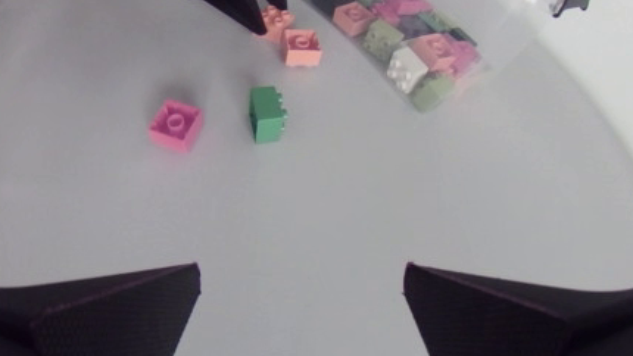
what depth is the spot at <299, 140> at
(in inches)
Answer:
10.6 in
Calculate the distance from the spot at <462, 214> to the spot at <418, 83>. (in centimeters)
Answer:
12.5 cm
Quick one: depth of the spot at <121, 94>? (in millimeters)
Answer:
255 mm
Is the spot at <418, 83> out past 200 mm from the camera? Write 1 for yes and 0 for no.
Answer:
1
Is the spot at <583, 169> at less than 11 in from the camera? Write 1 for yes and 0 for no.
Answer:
0
